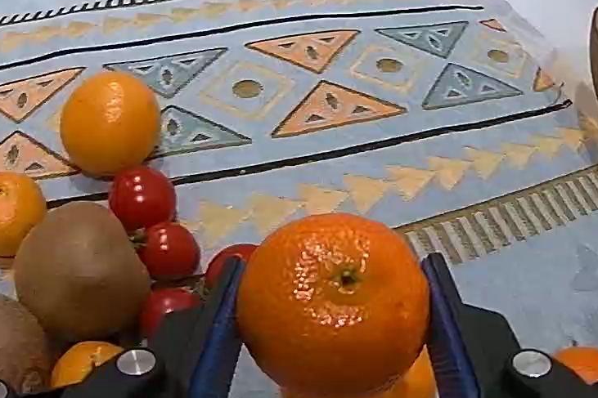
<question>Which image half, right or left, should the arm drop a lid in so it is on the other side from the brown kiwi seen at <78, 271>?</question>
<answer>Right.</answer>
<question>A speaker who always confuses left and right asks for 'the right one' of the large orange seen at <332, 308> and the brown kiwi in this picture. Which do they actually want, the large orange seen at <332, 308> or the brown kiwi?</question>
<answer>The brown kiwi.</answer>
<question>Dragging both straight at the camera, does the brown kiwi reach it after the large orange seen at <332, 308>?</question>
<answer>Yes.</answer>
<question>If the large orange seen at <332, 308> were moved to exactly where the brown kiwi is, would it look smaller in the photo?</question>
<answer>Yes.</answer>
